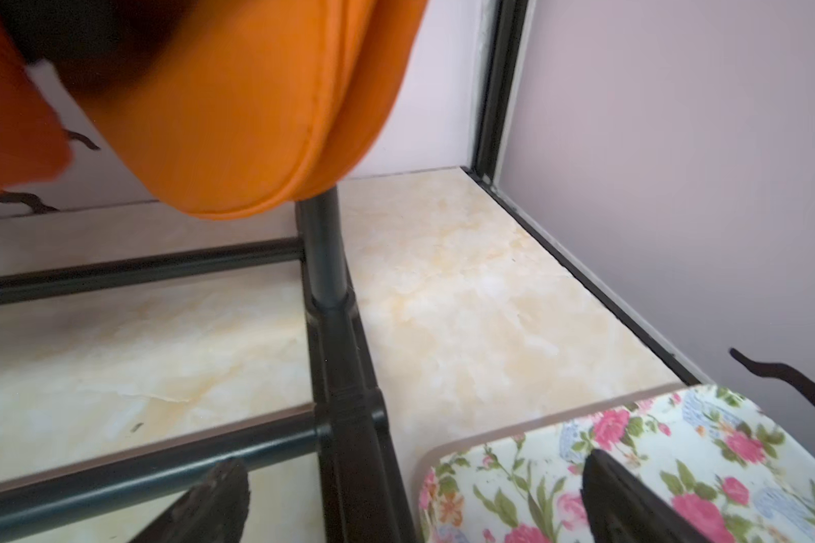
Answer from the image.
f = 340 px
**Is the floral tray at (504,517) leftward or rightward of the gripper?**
right

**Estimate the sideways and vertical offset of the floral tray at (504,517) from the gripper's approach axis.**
40 mm to the right; 92 mm down

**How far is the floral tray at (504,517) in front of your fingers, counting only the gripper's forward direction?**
45 mm

